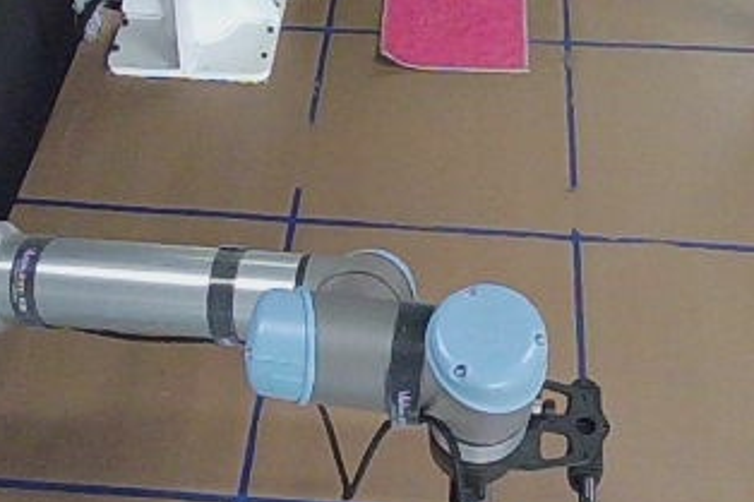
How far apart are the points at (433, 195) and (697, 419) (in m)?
0.47
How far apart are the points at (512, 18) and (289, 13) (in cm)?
37.7
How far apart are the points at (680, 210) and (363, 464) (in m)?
0.58
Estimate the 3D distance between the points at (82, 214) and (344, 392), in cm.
81.9
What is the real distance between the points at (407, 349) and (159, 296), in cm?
24.3
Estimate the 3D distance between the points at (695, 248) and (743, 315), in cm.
11.6
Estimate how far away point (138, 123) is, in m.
1.35
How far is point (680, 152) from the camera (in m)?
1.33
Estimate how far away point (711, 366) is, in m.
1.12
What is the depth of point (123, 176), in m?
1.30
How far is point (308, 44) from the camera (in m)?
1.46
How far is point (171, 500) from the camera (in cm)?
102.4
